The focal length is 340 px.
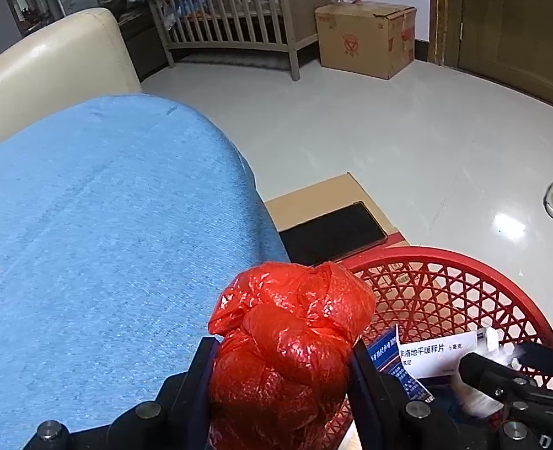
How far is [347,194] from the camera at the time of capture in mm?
495

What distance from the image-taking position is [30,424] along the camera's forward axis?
152 millimetres

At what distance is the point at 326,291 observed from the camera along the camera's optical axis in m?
0.115

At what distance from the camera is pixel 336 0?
1.720 meters

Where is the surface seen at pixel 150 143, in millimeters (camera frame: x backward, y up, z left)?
(-346, 92, 137)

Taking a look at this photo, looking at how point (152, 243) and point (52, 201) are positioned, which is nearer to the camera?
point (152, 243)

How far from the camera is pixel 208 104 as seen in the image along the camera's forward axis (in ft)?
5.982

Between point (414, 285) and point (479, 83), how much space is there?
1.948 meters

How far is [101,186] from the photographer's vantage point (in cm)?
30.9

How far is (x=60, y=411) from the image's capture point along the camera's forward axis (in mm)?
158

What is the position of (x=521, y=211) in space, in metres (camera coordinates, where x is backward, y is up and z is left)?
(-0.961, 0.069, -0.857)

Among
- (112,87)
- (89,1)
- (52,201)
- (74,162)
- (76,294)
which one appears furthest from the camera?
(89,1)

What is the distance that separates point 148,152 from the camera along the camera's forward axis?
13.15 inches

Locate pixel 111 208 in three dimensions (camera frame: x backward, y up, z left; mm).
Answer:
(-281, 18, 149)

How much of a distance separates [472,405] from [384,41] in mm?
1853

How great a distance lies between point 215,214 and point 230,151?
0.083 meters

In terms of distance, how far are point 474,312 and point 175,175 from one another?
0.302 m

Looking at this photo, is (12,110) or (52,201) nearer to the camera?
(52,201)

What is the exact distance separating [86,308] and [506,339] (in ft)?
1.104

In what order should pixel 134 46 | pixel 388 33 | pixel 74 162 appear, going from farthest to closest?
pixel 134 46, pixel 388 33, pixel 74 162

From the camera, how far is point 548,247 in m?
0.842

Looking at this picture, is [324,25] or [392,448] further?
[324,25]
